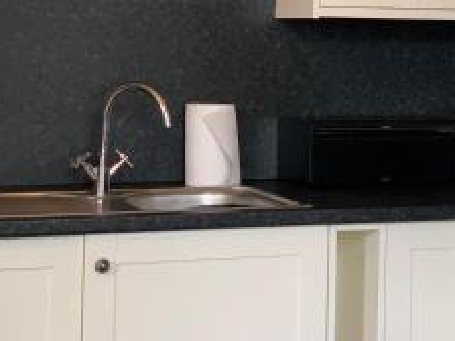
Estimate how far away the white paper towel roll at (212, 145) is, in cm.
386.7
